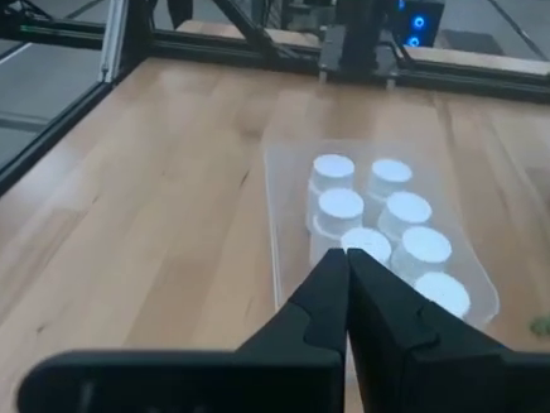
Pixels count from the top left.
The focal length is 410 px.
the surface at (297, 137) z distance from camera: 53 cm
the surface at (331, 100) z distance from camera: 61 cm
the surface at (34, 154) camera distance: 47 cm
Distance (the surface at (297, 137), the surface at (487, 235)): 25 cm
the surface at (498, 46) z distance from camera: 289 cm
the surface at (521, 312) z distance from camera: 33 cm
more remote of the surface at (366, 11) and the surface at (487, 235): the surface at (366, 11)
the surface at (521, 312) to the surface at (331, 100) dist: 39 cm
